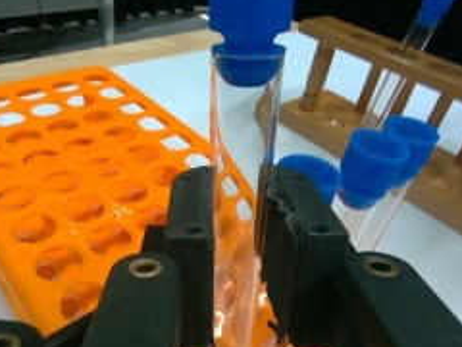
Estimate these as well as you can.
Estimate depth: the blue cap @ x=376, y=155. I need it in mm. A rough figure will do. 110 mm
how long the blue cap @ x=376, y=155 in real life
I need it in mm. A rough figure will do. 22 mm
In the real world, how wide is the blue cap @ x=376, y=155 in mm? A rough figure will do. 15 mm
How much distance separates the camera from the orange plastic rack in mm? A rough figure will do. 215 mm
